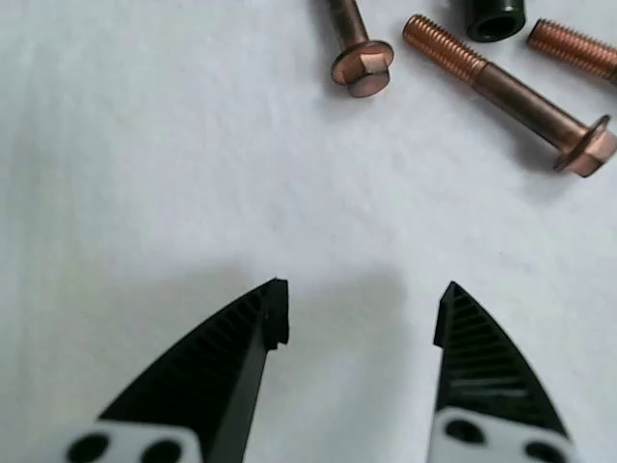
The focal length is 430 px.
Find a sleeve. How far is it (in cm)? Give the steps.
Pixel: (494, 16)
Edge pixels: (465, 21), (524, 21)
Size in the image = 524 − 465 = 59 px
True size ≈ 1.7 cm
Distance from the camera = focal length × true size ÷ size in the image = 430 × 1.7 ÷ 59 = 12.4 cm
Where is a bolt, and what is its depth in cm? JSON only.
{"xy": [501, 93], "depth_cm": 13.5}
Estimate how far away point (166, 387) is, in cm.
8.4
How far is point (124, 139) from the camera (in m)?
0.149
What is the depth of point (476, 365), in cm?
9.5
